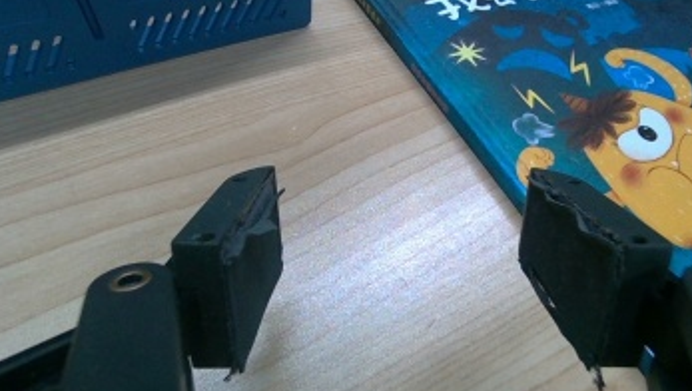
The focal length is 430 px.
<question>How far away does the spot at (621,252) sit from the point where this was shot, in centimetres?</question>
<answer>6.9</answer>
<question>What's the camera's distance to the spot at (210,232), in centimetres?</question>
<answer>7.7</answer>
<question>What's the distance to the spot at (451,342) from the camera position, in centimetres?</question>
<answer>12.7</answer>
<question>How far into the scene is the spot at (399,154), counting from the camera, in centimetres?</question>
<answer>16.6</answer>
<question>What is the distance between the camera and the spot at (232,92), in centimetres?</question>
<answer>17.7</answer>
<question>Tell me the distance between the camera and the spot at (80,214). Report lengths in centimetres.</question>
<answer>14.2</answer>
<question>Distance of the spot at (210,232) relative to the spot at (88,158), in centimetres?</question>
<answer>10.3</answer>
